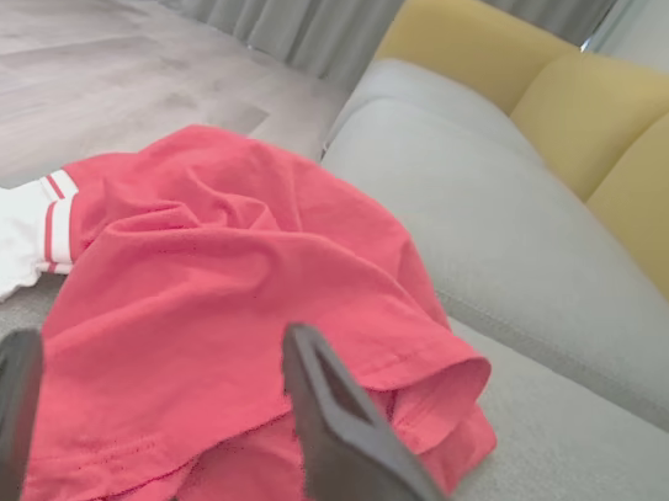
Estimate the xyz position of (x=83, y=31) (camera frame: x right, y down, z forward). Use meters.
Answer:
(-0.977, -0.884, 2.279)

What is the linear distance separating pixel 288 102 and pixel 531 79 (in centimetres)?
98.3

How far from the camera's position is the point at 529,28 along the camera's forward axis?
9.401 feet

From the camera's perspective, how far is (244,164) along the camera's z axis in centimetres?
30.6

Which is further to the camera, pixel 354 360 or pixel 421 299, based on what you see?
pixel 421 299

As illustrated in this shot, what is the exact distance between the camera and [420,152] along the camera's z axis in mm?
1104

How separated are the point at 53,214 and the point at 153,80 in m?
1.982

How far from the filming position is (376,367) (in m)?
0.276

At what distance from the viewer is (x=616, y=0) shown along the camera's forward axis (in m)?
3.579

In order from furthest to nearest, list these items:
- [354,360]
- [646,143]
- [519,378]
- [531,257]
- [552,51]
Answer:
[552,51] > [646,143] > [531,257] > [519,378] > [354,360]

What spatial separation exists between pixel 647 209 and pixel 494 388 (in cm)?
112.4

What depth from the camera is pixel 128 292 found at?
0.244m

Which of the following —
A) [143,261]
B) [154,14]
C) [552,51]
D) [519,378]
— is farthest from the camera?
[154,14]

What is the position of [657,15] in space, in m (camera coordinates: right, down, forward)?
(1.272, -0.953, 2.926)

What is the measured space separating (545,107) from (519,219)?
161.6cm

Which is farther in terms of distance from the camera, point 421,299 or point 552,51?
point 552,51

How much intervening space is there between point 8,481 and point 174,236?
0.605 ft

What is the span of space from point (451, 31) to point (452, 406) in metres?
2.761

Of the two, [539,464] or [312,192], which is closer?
[312,192]

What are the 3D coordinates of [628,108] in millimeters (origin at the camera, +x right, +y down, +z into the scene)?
(710, -349, 1774)

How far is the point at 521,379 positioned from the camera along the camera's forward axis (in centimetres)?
47.0

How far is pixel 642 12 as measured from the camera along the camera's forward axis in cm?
312.5

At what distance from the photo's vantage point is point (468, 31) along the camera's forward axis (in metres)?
2.821
